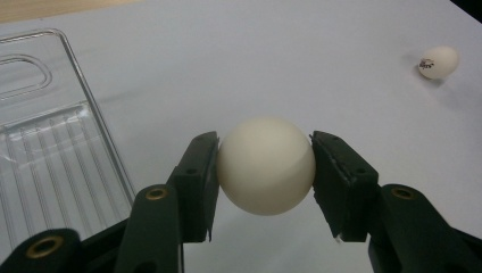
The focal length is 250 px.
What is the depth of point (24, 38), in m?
0.232
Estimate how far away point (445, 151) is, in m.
0.268
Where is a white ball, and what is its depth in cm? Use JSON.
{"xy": [265, 164], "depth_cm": 8.6}
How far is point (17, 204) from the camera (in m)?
0.173
